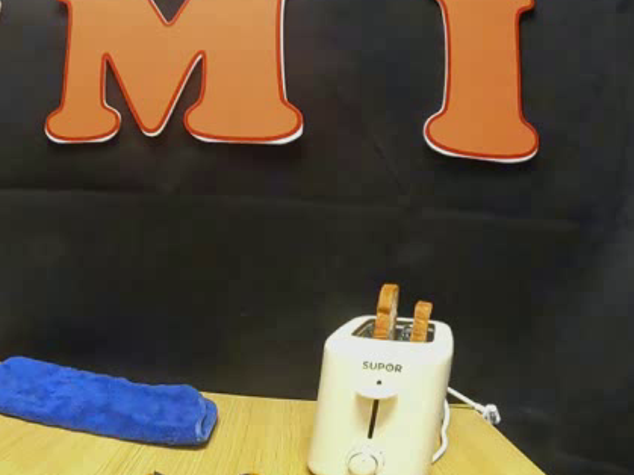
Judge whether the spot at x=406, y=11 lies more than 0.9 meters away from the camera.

nope

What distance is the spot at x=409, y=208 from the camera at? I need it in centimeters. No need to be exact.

about 62 centimeters

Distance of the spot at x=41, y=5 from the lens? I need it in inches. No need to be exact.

about 25 inches

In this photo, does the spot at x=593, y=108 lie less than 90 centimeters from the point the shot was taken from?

yep

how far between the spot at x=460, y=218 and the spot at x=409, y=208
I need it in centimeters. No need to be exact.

about 7 centimeters

